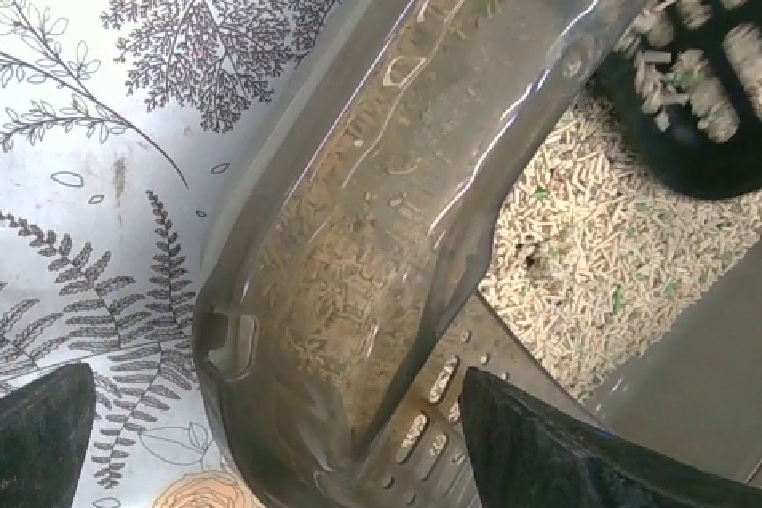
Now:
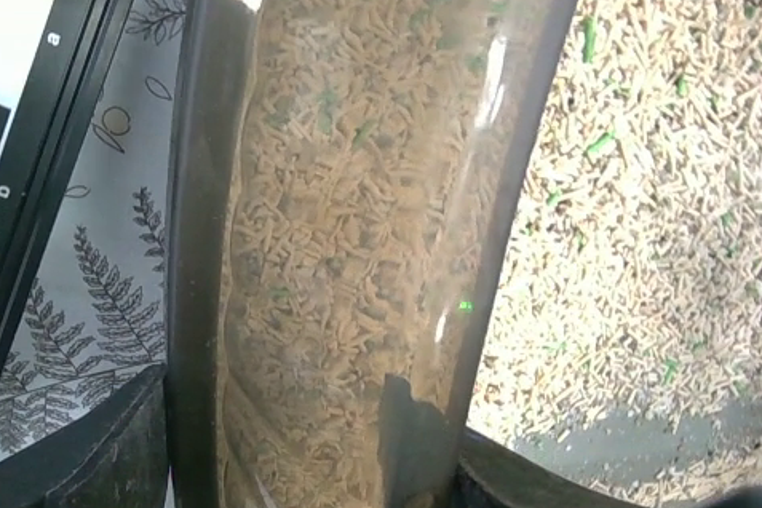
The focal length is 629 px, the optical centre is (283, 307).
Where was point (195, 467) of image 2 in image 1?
moved
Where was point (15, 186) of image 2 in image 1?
out of view
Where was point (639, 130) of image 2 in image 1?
hidden
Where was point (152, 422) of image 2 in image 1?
on the gripper
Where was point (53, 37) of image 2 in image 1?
out of view
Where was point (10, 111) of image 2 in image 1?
out of view
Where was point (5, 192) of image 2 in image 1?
out of view
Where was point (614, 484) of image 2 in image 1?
hidden
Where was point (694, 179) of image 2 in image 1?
hidden
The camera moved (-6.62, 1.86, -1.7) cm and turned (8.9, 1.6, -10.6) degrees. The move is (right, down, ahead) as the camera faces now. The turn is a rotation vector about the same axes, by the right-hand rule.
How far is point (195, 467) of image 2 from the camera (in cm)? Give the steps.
Same point in image 1: it moved, so can't triangulate
Depth: about 12.7 cm
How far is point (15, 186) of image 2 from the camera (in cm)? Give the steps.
Same point in image 1: out of view, so can't triangulate
Depth: about 14.2 cm
